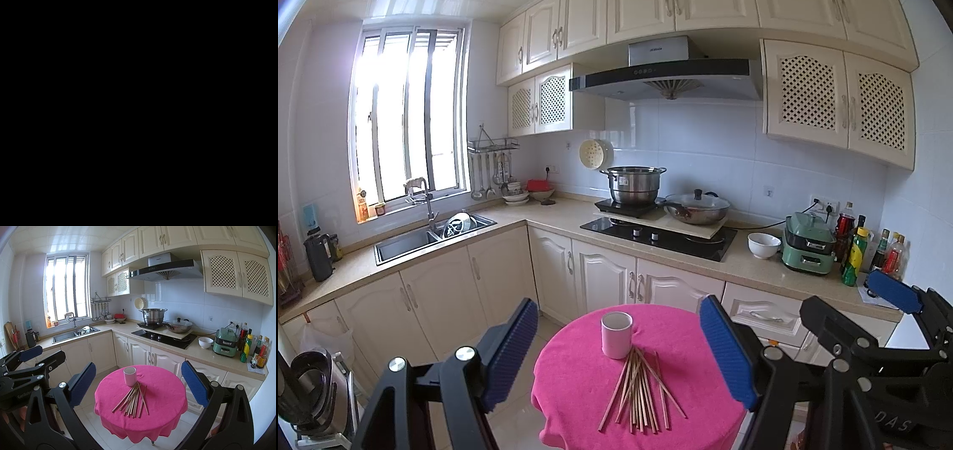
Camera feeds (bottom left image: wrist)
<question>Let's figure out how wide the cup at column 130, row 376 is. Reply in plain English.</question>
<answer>Just about 7.7 centimeters.</answer>
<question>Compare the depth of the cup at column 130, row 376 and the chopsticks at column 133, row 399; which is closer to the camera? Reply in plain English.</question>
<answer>Looks like the chopsticks.</answer>
